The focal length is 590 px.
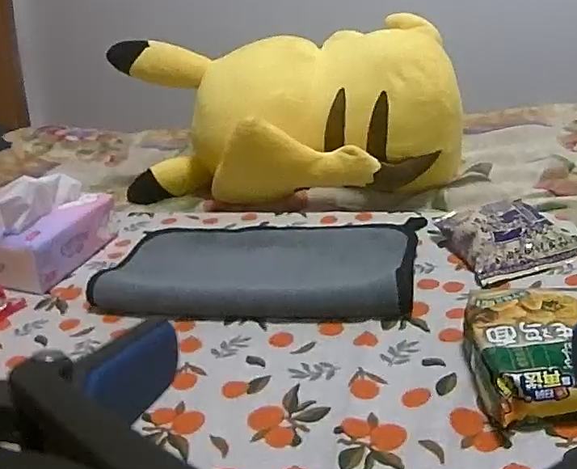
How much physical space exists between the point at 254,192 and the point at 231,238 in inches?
5.03

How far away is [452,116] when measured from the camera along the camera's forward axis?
754 millimetres

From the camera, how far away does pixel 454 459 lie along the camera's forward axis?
0.34 meters

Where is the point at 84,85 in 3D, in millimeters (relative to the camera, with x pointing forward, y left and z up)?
(2045, 754, 521)

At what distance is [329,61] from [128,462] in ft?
2.57

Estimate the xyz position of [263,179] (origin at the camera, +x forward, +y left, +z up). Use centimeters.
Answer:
(76.1, 3.3, 6.9)

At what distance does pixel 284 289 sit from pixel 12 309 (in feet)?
0.93

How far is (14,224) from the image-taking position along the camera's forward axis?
591 mm

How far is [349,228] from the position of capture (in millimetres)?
652

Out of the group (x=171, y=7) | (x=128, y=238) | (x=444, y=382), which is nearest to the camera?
(x=444, y=382)

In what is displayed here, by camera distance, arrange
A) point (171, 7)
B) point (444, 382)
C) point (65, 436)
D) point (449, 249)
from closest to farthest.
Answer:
point (65, 436) → point (444, 382) → point (449, 249) → point (171, 7)

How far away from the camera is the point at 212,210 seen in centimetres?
81.6

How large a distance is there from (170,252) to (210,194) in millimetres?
268

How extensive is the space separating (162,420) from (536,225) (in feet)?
1.31

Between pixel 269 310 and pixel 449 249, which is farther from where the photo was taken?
pixel 449 249

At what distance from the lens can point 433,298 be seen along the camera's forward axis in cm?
51.9

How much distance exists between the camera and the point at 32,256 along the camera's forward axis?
0.57 metres

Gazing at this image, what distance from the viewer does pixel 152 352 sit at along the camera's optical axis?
0.400 ft

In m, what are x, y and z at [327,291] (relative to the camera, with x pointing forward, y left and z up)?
(0.507, -0.033, -0.048)

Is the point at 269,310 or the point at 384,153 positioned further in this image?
the point at 384,153

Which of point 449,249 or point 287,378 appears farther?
point 449,249

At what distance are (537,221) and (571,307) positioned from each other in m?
0.19

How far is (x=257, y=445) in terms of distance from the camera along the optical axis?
37.3cm
